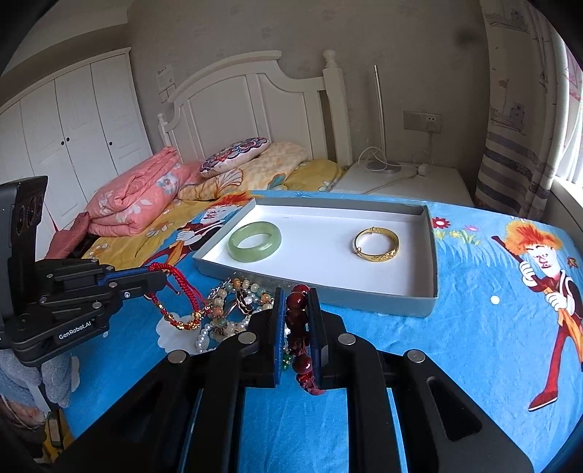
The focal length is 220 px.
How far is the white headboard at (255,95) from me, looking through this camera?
Roughly 101.5 cm
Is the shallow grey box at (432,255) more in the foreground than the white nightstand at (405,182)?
Yes
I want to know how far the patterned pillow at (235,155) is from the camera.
Roughly 92.6 cm
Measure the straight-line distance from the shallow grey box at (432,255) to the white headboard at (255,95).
Roughly 118.7 cm
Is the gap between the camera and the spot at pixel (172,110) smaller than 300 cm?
Yes
